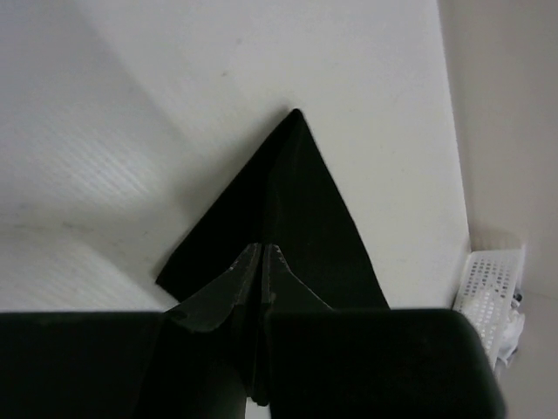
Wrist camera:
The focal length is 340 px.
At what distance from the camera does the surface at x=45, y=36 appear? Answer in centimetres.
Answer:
Its depth is about 14.0 cm.
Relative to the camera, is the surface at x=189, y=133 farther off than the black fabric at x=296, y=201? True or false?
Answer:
False.
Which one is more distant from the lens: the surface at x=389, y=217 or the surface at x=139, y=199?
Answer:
I'd go with the surface at x=389, y=217.
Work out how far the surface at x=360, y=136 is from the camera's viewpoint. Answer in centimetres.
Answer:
Its depth is about 34.5 cm.
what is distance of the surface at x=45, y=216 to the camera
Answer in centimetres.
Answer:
Depth: 15.0 cm.
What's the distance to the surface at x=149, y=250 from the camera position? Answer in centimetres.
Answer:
I'd say 19.0 cm.
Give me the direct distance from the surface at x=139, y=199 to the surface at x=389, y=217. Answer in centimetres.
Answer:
Roughly 33.0 cm in a straight line.
